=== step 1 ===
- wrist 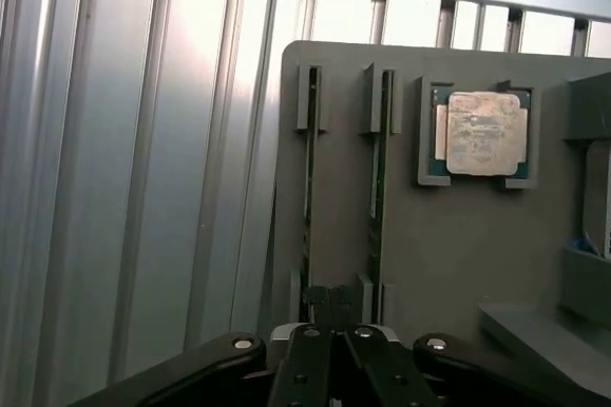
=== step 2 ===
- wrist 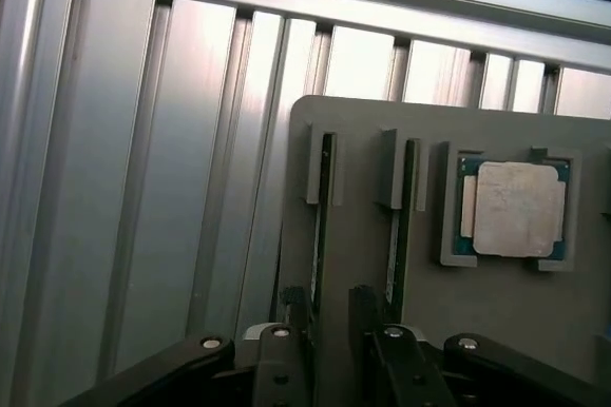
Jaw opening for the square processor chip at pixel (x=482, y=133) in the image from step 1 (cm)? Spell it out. four centimetres
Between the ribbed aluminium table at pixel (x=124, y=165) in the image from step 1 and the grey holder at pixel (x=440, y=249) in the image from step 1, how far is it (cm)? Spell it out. eighteen centimetres
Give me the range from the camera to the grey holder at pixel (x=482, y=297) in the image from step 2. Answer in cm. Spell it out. twenty centimetres
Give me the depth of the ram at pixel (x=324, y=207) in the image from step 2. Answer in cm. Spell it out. eighteen centimetres
